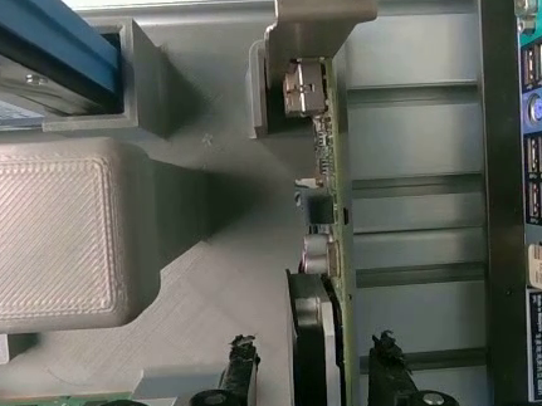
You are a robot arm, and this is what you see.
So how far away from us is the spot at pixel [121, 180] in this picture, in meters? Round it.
0.07m
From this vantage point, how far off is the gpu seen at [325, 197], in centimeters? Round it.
14cm
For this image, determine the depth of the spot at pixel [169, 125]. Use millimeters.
209mm
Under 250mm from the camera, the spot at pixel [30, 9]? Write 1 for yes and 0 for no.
1
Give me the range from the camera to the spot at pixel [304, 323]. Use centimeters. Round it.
14cm
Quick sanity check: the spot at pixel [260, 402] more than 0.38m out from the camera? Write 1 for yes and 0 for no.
0
